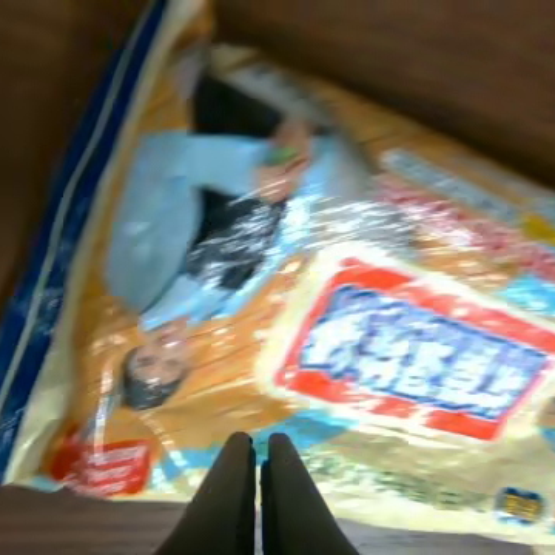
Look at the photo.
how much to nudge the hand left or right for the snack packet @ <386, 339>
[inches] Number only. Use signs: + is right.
1.4
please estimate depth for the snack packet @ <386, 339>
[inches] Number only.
5.3
